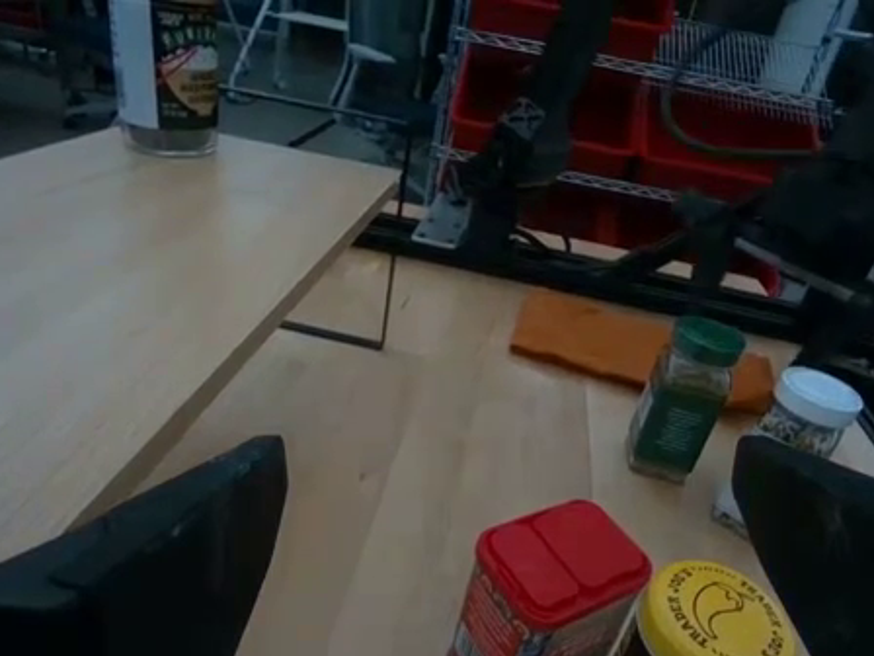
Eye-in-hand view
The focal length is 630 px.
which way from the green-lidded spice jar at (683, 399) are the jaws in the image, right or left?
left
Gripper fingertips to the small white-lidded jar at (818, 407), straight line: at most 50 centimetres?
yes
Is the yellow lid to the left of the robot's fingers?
no
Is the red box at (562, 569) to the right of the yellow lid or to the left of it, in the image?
left
